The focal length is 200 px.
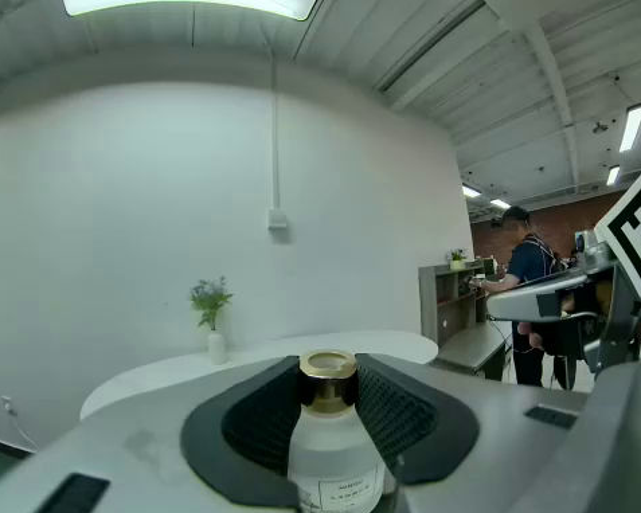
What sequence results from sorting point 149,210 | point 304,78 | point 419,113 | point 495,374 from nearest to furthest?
1. point 149,210
2. point 304,78
3. point 495,374
4. point 419,113

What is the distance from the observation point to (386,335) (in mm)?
841

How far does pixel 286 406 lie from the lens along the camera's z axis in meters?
0.091

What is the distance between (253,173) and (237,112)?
37.7cm

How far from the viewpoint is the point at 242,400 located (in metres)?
0.063

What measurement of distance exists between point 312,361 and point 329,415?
3.4 centimetres

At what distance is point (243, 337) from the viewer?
2.752 ft

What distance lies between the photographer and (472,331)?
1349 mm

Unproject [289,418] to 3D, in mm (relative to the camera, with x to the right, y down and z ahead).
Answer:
(-17, 88, 92)

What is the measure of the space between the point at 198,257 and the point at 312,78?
4.223 ft

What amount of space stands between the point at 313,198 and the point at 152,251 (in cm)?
79.2

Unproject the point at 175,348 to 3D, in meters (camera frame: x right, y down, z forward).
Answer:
(-0.626, 0.397, 0.720)

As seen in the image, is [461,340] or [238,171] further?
[461,340]

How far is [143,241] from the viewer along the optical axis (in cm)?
70.2

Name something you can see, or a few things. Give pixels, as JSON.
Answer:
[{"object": "small bottle", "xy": [331, 451]}]

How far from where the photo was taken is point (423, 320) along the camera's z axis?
1.219 m

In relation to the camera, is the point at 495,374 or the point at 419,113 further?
the point at 419,113

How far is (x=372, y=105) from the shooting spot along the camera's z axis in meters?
1.249
